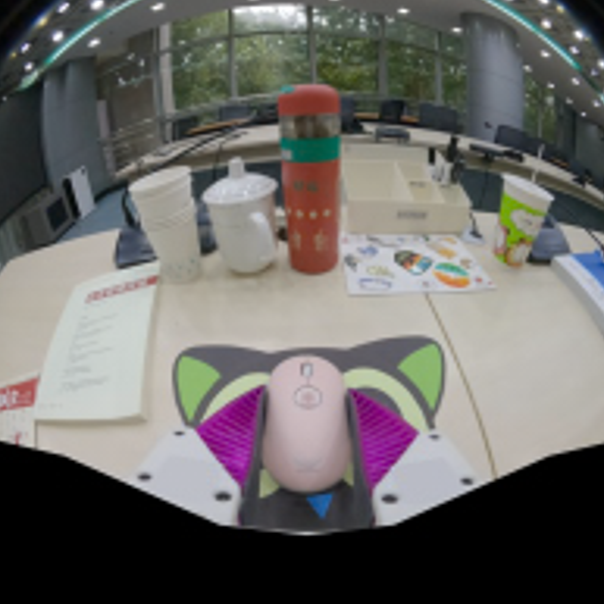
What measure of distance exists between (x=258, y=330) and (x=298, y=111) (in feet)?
0.731

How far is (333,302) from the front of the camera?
0.302 meters

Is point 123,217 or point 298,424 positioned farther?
point 123,217

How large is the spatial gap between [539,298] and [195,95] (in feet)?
17.174

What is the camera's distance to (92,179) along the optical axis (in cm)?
321.7

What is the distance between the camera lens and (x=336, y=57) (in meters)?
3.260

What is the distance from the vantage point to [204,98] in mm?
3508

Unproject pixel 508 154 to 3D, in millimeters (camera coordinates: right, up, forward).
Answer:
(1330, 923, 1167)

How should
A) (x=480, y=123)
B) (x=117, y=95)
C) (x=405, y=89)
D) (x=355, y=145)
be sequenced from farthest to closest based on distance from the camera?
(x=405, y=89) > (x=117, y=95) > (x=480, y=123) > (x=355, y=145)

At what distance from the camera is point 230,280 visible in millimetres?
340

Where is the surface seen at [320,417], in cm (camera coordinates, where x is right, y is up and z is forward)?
(1.0, -6.2, 13.8)

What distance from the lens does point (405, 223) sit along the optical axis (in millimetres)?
397

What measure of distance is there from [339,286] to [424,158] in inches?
12.57

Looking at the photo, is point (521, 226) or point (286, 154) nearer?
point (286, 154)

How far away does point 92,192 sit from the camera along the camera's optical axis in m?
3.284

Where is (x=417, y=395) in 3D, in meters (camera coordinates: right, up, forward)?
(0.097, -0.080, 0.207)

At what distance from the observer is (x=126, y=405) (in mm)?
193

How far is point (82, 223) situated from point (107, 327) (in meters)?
3.750

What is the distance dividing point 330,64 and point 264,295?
5115 millimetres

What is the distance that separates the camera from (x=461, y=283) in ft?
1.027

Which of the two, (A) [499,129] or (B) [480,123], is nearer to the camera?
(A) [499,129]

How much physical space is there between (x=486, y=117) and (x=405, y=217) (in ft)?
13.042

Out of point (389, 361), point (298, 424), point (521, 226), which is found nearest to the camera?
point (298, 424)
